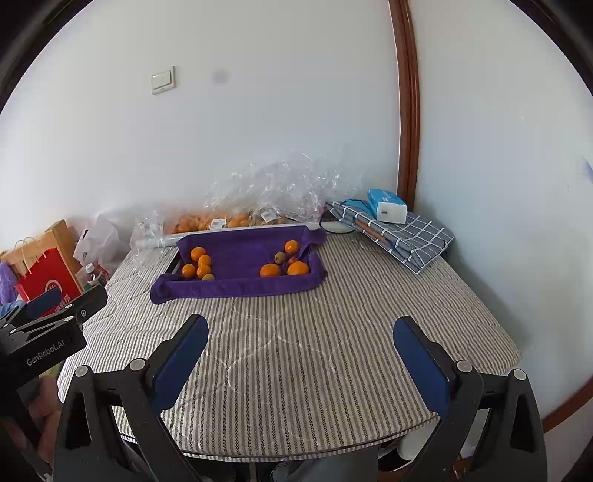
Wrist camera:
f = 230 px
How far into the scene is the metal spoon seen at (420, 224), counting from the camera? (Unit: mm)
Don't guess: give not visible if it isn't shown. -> not visible
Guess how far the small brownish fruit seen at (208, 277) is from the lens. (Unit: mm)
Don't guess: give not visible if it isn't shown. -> About 443 mm
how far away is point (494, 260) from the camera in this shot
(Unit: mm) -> About 398 mm
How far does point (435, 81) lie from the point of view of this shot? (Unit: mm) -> About 446 mm
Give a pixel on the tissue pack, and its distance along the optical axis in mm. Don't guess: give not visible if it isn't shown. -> (387, 205), 570 mm
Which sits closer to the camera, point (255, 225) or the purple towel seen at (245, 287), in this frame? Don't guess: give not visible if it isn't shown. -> The purple towel seen at (245, 287)
